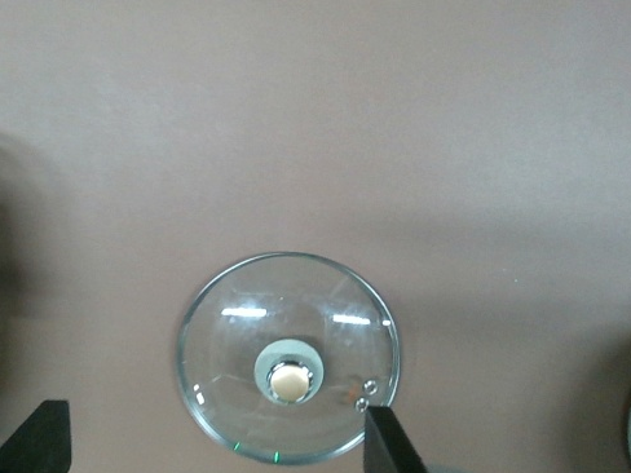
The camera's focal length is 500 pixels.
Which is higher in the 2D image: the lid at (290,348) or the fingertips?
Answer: The lid at (290,348).
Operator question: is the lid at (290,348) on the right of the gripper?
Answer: Yes.
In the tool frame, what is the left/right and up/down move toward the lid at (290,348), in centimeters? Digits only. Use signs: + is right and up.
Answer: 5.1, -7.6
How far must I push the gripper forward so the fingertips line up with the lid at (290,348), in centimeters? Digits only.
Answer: 34.4
